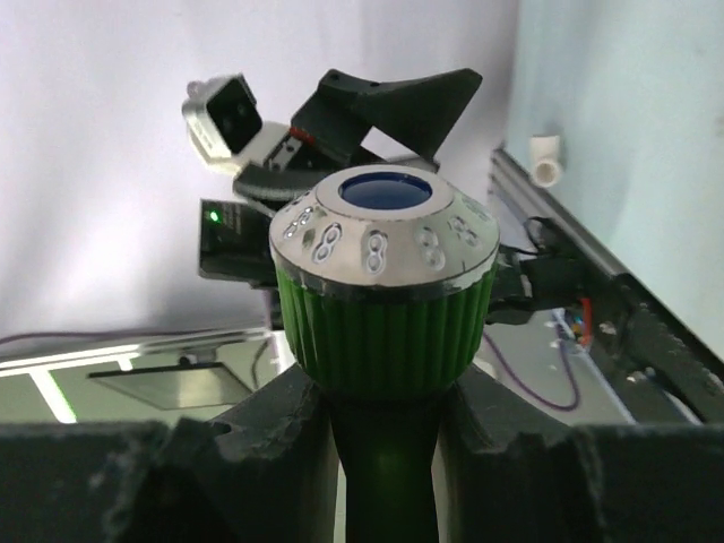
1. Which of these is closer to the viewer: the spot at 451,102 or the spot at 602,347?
The spot at 451,102.
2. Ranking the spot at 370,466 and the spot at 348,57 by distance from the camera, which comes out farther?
The spot at 348,57.
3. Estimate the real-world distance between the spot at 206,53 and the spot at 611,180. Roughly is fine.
21 inches.
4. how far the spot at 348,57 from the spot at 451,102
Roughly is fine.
17 inches.
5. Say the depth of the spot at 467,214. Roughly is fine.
3 inches.
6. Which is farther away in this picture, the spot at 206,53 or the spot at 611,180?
The spot at 206,53.
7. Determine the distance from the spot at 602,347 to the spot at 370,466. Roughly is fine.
20 inches.
